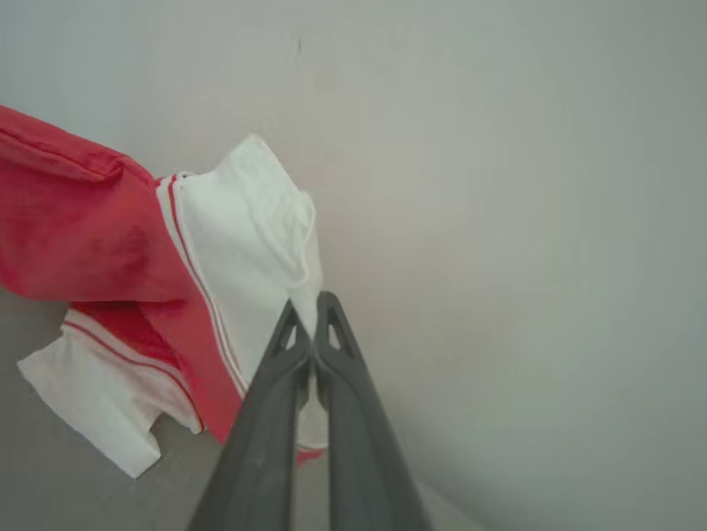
What's the 3D distance the surface at x=424, y=370 to the surface at x=114, y=172?
A) 509 mm B) 203 mm C) 322 mm D) 806 mm
C
How far away from the viewer does the surface at x=697, y=37 sit?
A) 401 mm B) 198 mm
B
Find the distance between the surface at x=114, y=172 and the camera.
A) 261 mm B) 173 mm
B
Depth reading at the surface at x=357, y=179?
A) 1451 mm B) 534 mm C) 324 mm D) 880 mm
C
what is the distance from camera to the surface at x=670, y=421 minus the distance to the surface at x=79, y=152
A) 26 mm B) 56 mm C) 246 mm D) 117 mm
D
In terms of depth, which comes first from the camera: the surface at x=424, y=370 or the surface at x=465, y=241?
A) the surface at x=424, y=370 B) the surface at x=465, y=241
B
